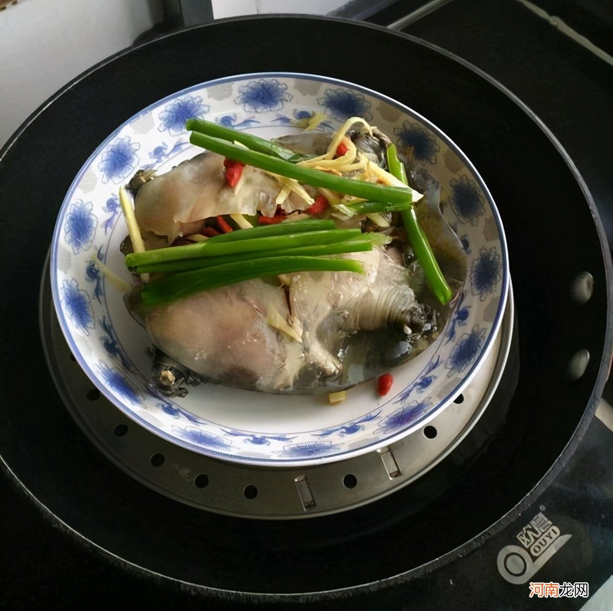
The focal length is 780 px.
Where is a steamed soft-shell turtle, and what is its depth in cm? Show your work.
Position in the image: (299, 302)
Edges: (137, 288), (456, 288)
Span in pixels = 456 − 137 = 319 px
Real span ≈ 15.9 cm
Depth = focal length × real span / span in pixels = 780 × 15.9 / 319 = 38.9 cm
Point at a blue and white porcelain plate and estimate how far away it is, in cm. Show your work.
Position in the image: (259, 410)
Edges: (54, 248), (501, 315)
Span in pixels = √((501 − 54)² + (315 − 248)²) = 452 px
Real span ≈ 23.1 cm
Depth = focal length × real span / span in pixels = 780 × 23.1 / 452 = 39.9 cm
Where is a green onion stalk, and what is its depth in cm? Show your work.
Position in the image: (238, 247)
Edges: (125, 260), (361, 232)
Span in pixels = √((361 − 125)² + (260 − 232)²) = 238 px
Real span ≈ 11.4 cm
Depth = focal length × real span / span in pixels = 780 × 11.4 / 238 = 37.4 cm
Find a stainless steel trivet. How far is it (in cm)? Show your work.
Position in the image: (265, 482)
Edges: (77, 423), (449, 453)
Span in pixels = √((449 − 77)² + (453 − 423)²) = 373 px
Real span ≈ 18.3 cm
Depth = focal length × real span / span in pixels = 780 × 18.3 / 373 = 38.3 cm
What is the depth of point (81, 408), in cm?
38.8
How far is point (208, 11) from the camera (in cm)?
54.5
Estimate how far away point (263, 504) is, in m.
0.376
